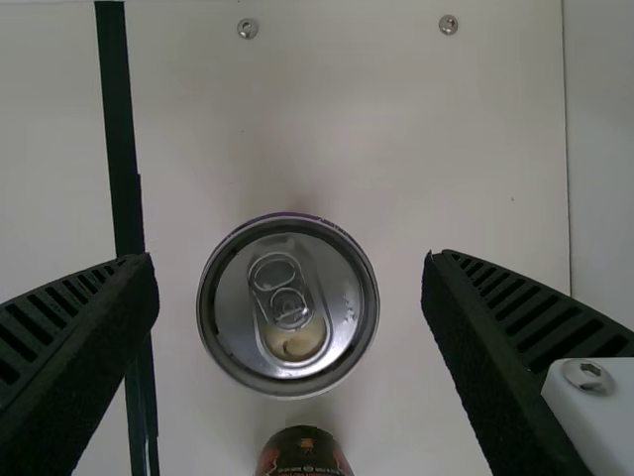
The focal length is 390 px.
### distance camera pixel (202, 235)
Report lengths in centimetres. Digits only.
26.2

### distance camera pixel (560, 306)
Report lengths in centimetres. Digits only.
8.0

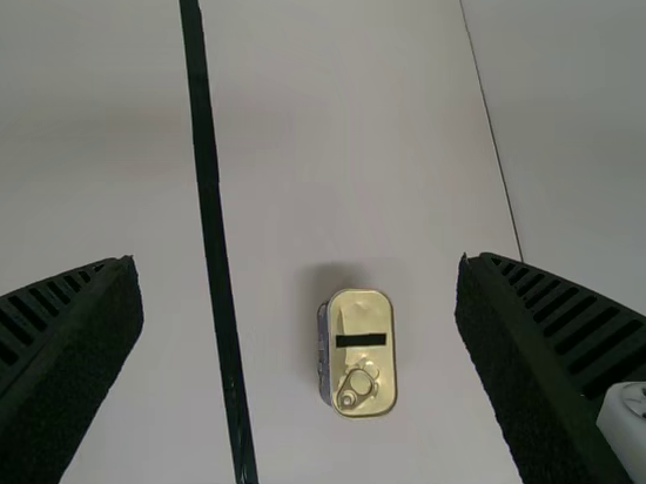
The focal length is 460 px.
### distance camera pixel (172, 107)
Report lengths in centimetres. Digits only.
42.1

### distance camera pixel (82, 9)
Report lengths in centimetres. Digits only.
42.0

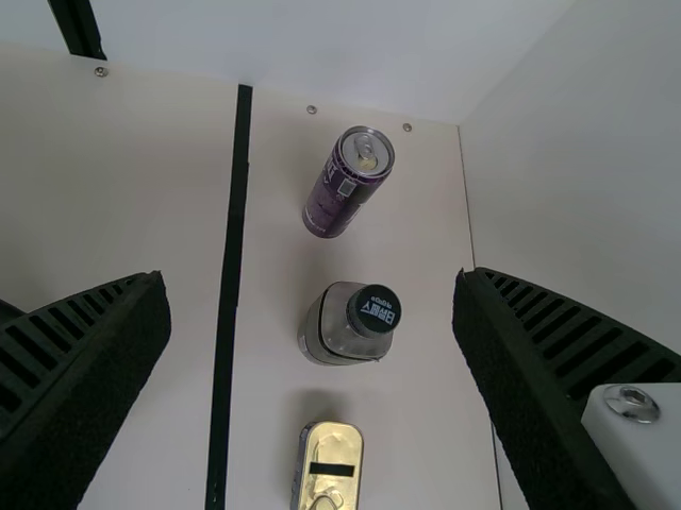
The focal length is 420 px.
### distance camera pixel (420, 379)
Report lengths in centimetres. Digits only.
48.6

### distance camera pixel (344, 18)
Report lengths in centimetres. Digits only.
45.4

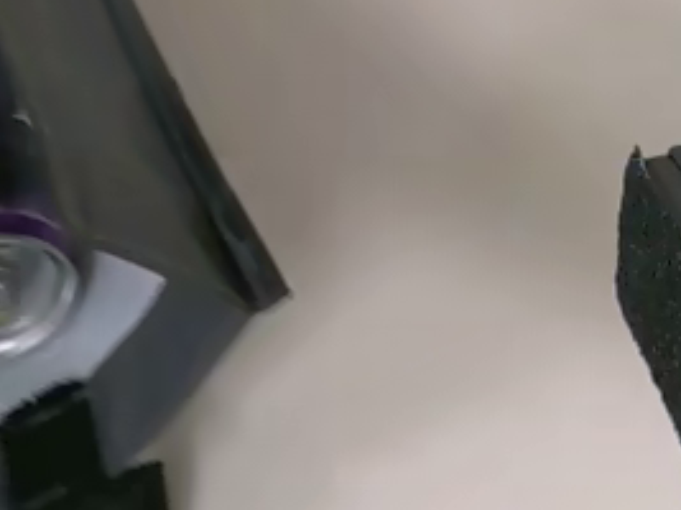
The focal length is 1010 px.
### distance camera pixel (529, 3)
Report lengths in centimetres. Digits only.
37.2

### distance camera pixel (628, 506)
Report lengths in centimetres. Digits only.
30.7

